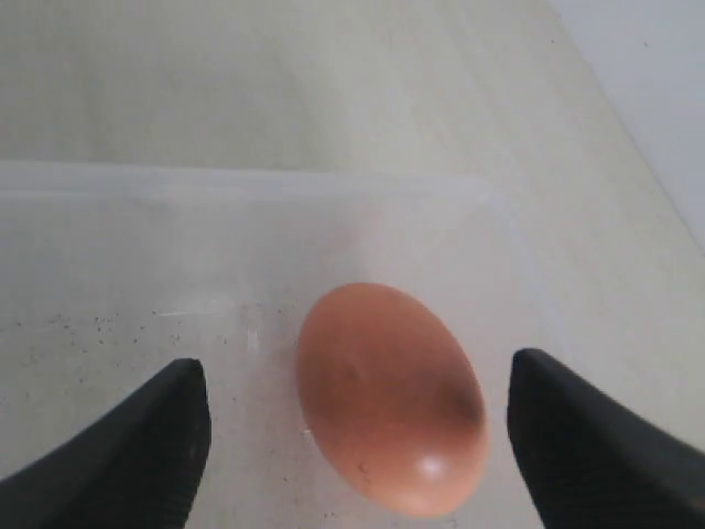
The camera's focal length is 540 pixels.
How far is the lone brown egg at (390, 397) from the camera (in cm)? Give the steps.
Real span ≈ 5.5 cm
Edges: (323, 297), (461, 503)
Span in the image = √((461 − 323)² + (503 − 297)²) = 248 px
Distance from the camera = focal length × real span / span in the image = 540 × 5.5 / 248 = 12.0 cm
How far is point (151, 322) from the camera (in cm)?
14.8
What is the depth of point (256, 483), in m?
0.140
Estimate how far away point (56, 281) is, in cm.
14.3
